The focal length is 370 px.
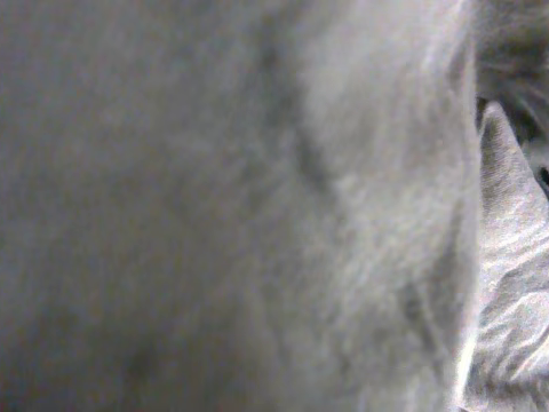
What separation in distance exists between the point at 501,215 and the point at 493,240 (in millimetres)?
12

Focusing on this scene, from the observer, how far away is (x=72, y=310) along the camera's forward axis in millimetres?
75

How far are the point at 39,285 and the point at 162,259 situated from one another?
0.023m

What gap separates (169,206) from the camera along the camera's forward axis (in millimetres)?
83

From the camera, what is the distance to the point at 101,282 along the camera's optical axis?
78 millimetres

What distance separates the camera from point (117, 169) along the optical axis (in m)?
0.076

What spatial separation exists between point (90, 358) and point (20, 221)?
0.096ft

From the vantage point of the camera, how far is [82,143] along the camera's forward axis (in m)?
0.071

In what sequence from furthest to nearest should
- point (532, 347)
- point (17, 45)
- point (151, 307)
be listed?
1. point (532, 347)
2. point (151, 307)
3. point (17, 45)

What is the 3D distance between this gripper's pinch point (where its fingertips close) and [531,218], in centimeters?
11.6

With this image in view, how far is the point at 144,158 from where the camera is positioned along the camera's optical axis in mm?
78

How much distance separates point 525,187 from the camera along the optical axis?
0.136 m

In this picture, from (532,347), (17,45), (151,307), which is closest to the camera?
(17,45)

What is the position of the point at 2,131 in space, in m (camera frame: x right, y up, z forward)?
(-0.045, 0.013, 0.064)

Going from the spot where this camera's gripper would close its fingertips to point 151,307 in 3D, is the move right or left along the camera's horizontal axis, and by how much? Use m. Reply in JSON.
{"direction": "left", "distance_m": 0.031}

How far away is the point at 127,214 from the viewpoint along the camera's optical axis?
80 millimetres

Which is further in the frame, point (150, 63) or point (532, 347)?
point (532, 347)

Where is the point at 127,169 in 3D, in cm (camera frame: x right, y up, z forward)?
(-3.0, 0.7, 7.7)

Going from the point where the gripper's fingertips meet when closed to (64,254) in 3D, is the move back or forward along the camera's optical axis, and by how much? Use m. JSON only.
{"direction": "back", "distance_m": 0.019}

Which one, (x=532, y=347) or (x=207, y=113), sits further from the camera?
(x=532, y=347)

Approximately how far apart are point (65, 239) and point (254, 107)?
0.048 meters

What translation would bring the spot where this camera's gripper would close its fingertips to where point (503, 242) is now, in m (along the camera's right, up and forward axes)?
(0.090, 0.019, 0.052)

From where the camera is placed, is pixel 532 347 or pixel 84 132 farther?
pixel 532 347

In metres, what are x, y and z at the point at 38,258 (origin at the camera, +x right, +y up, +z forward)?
(-0.046, -0.010, 0.075)

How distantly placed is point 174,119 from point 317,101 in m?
0.033

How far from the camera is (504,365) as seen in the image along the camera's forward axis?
0.208 metres

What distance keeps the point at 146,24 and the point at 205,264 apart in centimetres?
4.9
